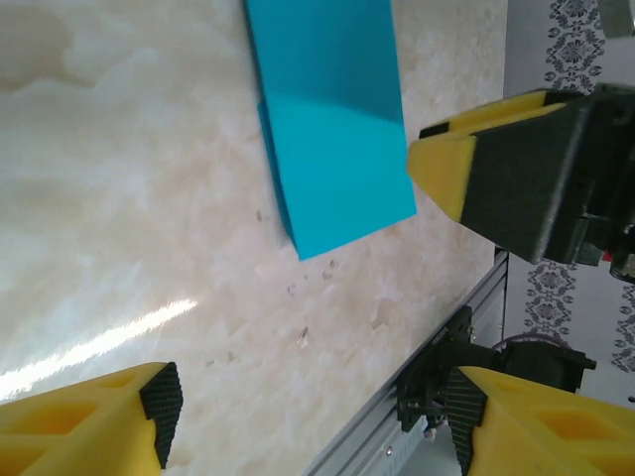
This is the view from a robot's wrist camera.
1. Is the robot's tool lined up with the blue paper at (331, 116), allowing 2 cm of error? True or false?
False.
2. How much more forward travel do the fingers need to be level with the blue paper?
17.8 cm.
